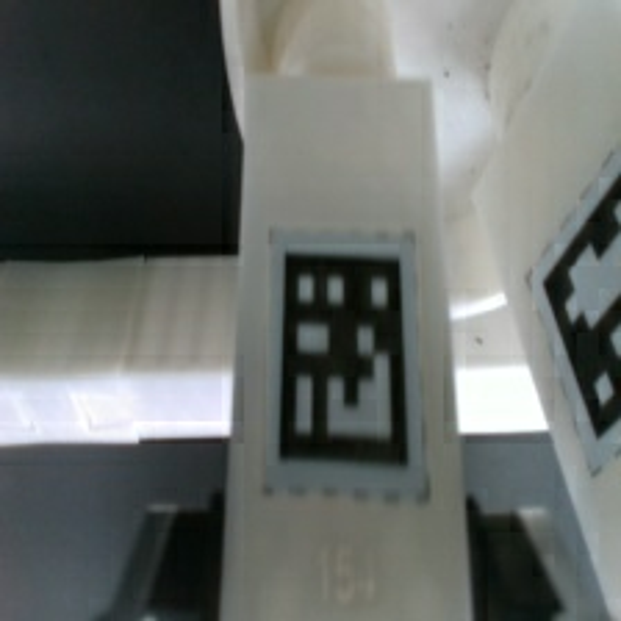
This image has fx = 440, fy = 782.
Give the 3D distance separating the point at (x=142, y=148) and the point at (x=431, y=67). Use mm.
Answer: ~90 mm
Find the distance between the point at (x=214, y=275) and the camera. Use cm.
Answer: ~15.7 cm
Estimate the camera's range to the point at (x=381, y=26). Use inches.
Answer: ~4.3 in
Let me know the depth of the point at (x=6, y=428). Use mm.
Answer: ~153 mm
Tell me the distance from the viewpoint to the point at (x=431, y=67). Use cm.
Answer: ~12.3 cm
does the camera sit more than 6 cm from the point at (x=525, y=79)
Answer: yes
